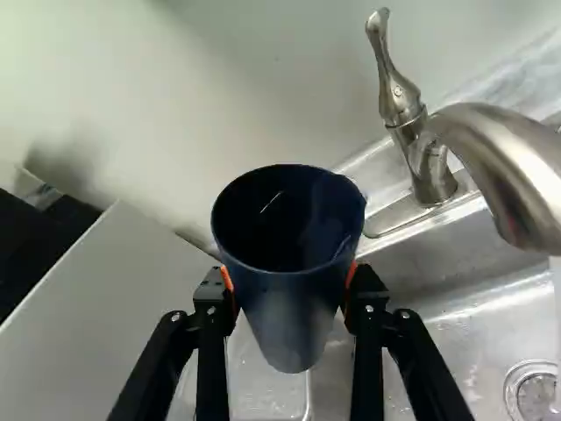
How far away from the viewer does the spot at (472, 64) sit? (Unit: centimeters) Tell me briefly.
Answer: Looks like 31.0 cm.
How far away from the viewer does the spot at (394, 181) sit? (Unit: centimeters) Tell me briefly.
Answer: Looks like 40.8 cm.
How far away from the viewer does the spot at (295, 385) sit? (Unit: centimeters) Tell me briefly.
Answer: Looks like 29.7 cm.
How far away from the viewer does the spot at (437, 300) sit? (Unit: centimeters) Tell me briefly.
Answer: Looks like 40.5 cm.
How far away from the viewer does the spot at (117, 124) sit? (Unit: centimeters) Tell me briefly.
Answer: Looks like 38.2 cm.
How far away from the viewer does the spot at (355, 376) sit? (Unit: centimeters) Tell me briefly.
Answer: Looks like 9.0 cm.
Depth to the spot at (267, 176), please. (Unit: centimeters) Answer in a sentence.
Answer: It's about 12.9 cm away.
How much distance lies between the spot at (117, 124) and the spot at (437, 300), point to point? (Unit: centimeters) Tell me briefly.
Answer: 69.0 cm or so.
